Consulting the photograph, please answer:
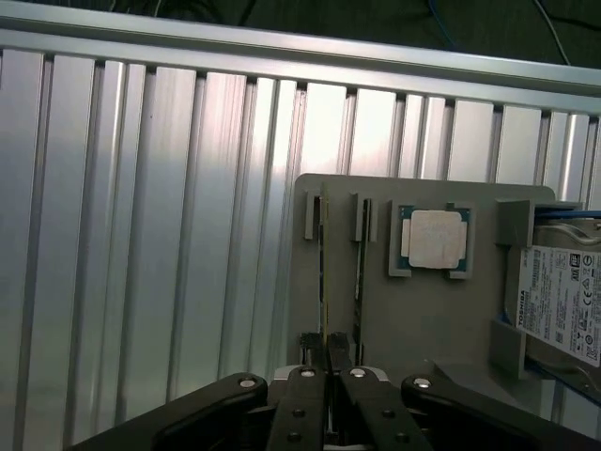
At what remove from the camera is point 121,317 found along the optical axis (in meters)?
0.293

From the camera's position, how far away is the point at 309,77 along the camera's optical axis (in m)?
0.292

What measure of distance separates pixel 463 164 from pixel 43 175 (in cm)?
33.5

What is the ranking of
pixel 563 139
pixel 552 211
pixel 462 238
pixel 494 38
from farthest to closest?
1. pixel 494 38
2. pixel 563 139
3. pixel 462 238
4. pixel 552 211

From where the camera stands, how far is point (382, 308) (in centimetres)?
28.9

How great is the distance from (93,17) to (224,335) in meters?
0.271

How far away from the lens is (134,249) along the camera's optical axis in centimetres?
29.2

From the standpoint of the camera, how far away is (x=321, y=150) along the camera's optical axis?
0.293 m

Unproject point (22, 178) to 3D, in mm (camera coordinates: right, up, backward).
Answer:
(-219, 41, -289)

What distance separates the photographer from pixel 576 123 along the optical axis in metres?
0.298

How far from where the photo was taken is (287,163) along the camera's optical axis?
0.962ft

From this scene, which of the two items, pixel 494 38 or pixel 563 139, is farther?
pixel 494 38

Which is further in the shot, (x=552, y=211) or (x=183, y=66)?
(x=183, y=66)

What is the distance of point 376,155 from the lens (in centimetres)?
29.5

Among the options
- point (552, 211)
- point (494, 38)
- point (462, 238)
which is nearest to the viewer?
point (552, 211)

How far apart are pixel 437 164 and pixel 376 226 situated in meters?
0.079

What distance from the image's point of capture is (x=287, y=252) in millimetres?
294

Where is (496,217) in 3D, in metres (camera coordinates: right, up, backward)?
(0.156, 0.010, -0.291)

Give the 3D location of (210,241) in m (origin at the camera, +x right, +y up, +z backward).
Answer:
(-0.070, -0.009, -0.293)

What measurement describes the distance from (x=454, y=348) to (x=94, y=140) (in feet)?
1.085

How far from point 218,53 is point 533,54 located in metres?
1.254

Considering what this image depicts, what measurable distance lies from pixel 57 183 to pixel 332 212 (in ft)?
0.716
